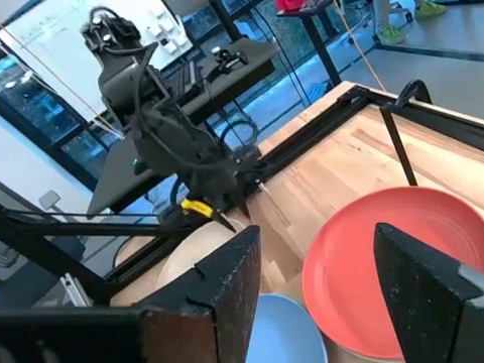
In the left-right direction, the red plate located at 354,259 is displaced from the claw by 6.6 cm to the right.
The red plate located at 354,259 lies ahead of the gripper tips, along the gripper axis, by 23.1 cm.
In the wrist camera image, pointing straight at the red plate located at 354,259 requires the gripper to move down.
